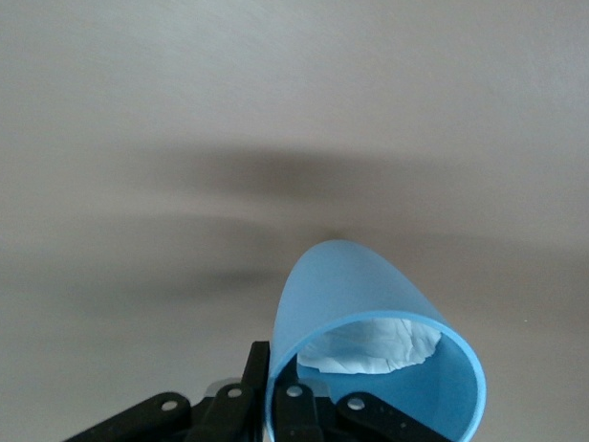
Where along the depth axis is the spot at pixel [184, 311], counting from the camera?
287 millimeters.
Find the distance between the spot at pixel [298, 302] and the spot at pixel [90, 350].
224 millimeters.
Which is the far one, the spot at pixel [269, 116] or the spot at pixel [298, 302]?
The spot at pixel [269, 116].
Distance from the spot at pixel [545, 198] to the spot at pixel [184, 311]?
293 millimeters.
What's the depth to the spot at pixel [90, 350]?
291 millimeters.
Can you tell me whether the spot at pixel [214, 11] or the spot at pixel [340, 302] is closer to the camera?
The spot at pixel [340, 302].
